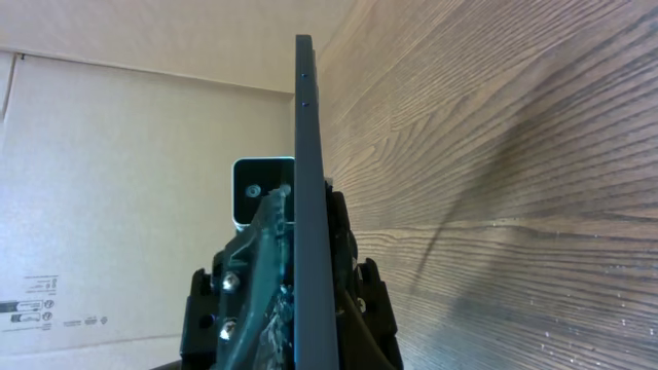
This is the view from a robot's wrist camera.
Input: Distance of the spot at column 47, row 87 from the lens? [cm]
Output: I'd estimate 78.1 cm.
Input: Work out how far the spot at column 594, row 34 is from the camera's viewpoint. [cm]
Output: The camera is 21.5 cm from the spot at column 594, row 34.
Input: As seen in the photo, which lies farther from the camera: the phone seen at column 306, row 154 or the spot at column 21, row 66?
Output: The spot at column 21, row 66, by depth.
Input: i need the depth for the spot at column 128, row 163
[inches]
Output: About 32.2 in from the camera.
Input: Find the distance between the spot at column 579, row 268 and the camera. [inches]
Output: About 8.7 in from the camera.
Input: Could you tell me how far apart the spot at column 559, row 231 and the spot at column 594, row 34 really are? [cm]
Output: Best guess: 13.3 cm.
